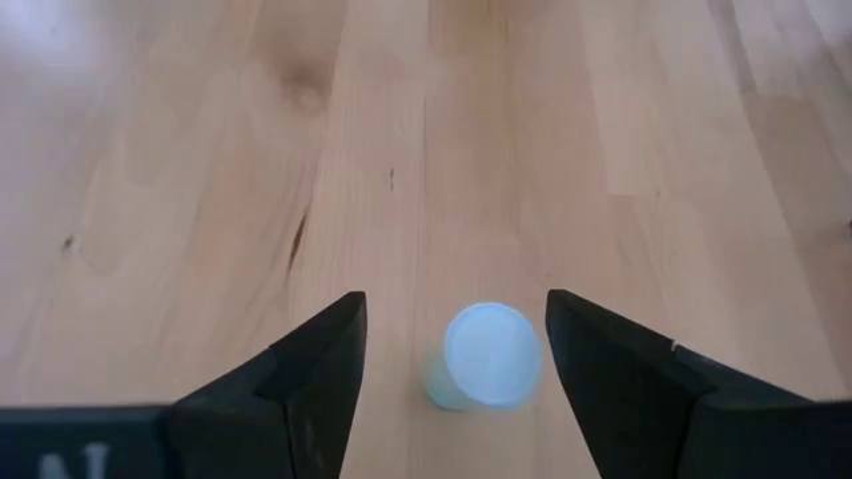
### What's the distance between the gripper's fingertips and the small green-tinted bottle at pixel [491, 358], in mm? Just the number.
16

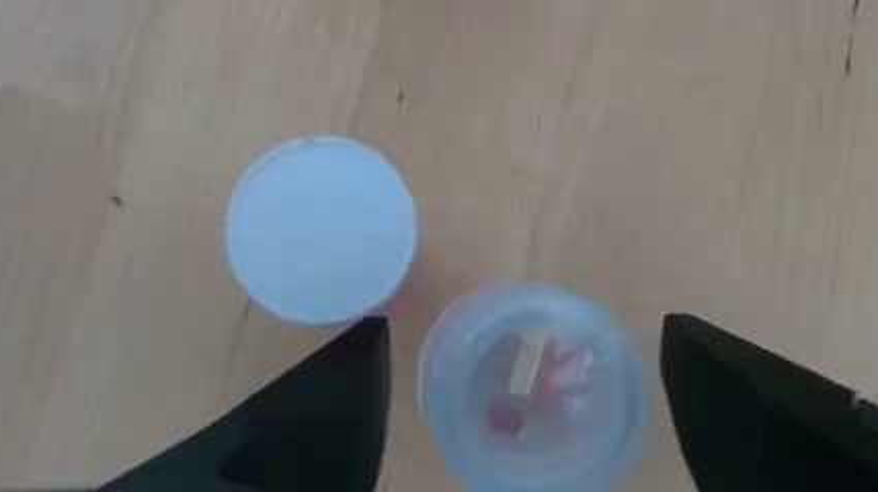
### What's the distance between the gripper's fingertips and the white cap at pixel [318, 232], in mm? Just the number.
41

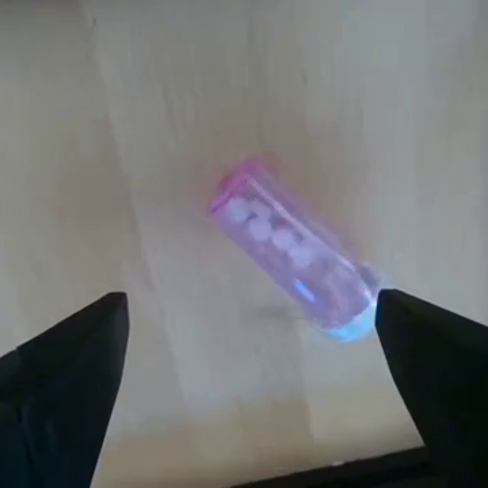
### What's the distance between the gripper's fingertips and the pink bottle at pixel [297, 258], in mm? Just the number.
51

